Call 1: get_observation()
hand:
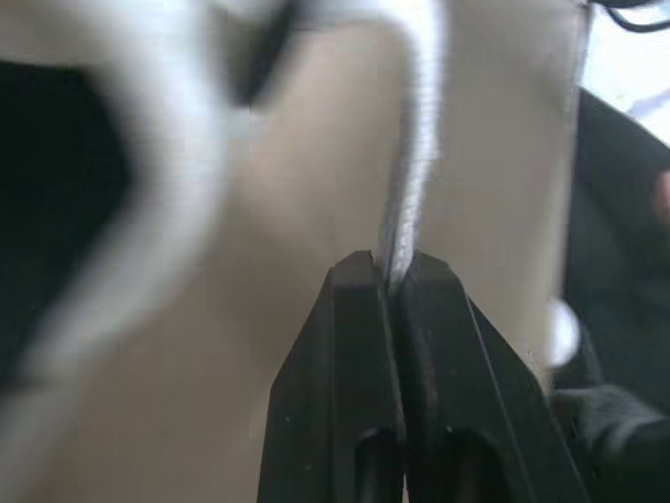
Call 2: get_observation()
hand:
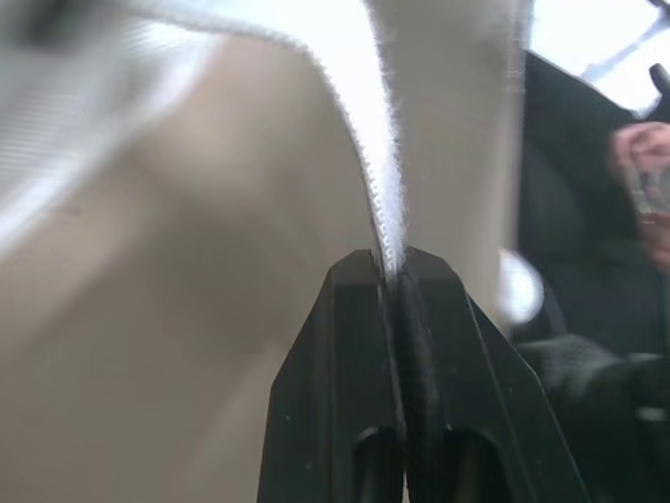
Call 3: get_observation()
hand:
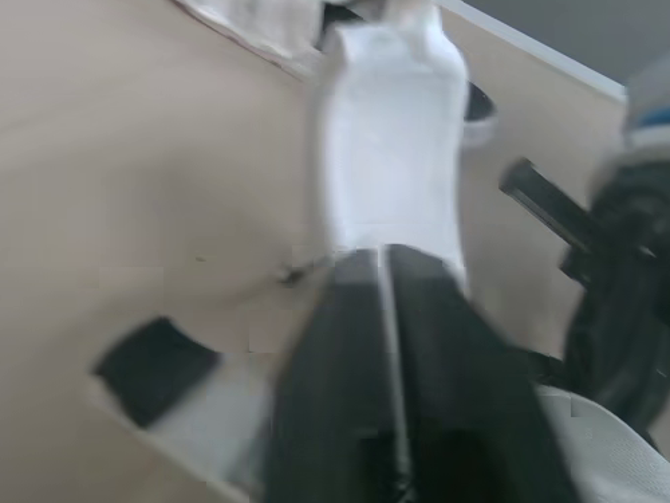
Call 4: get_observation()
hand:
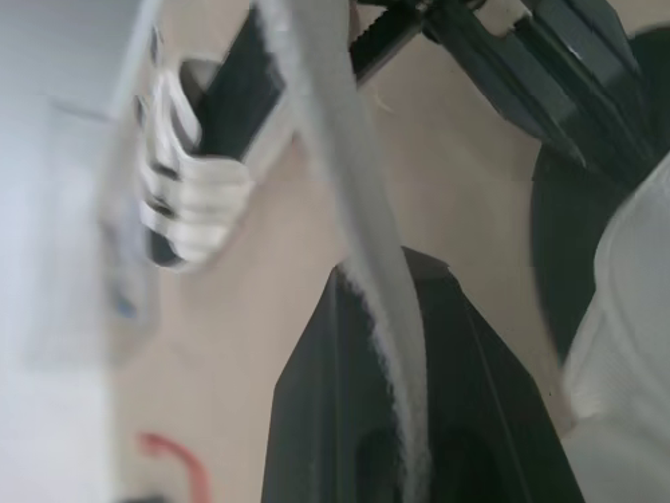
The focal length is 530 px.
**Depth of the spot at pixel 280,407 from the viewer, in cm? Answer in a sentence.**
The distance between the camera and the spot at pixel 280,407 comes out to 6.4 cm.

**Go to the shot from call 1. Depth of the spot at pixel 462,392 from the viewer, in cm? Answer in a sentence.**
The estimated depth of the spot at pixel 462,392 from the camera is 6.2 cm.

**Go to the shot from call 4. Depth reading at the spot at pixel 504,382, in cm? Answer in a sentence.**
The spot at pixel 504,382 lies at roughly 6.3 cm from the camera.

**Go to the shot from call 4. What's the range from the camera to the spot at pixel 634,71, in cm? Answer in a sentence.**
The distance between the camera and the spot at pixel 634,71 comes out to 12.2 cm.

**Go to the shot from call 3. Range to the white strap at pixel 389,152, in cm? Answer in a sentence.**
The white strap at pixel 389,152 lies at roughly 12.4 cm from the camera.

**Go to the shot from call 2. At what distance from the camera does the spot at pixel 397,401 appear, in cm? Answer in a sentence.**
Looking through the camera, the spot at pixel 397,401 is about 6.1 cm away.

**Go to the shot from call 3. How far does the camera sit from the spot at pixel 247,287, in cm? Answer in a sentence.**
The range from the camera to the spot at pixel 247,287 is 20.0 cm.

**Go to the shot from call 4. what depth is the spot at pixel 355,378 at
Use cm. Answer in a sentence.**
Along the camera's viewing axis, the spot at pixel 355,378 is 6.0 cm out.

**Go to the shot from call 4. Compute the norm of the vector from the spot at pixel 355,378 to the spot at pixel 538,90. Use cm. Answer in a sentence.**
A straight line from the spot at pixel 355,378 to the spot at pixel 538,90 would be 10.1 cm long.

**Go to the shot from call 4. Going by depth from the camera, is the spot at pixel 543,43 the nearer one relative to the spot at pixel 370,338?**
No.

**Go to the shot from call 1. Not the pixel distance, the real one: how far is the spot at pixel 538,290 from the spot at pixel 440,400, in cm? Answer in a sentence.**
The distance separating the spot at pixel 538,290 and the spot at pixel 440,400 is roughly 12.0 cm.

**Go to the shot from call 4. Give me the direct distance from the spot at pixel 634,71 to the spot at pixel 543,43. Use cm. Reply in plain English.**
Straight-line distance, the spot at pixel 634,71 to the spot at pixel 543,43: 2.2 cm.

